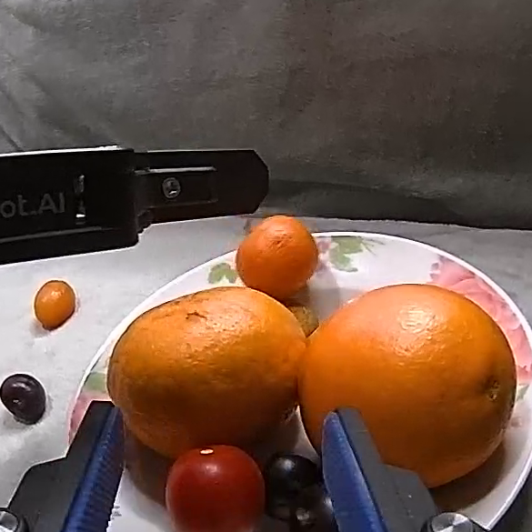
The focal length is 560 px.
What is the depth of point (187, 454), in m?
0.168
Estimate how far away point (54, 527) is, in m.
0.079
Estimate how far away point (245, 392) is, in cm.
17.3
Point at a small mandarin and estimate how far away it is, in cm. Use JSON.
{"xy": [276, 255], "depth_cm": 23.2}
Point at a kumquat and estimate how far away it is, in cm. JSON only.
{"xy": [54, 304], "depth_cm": 31.4}
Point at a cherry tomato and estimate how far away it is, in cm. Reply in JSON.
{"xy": [215, 495], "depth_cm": 15.4}
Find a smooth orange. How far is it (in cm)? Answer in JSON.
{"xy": [411, 381], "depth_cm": 13.7}
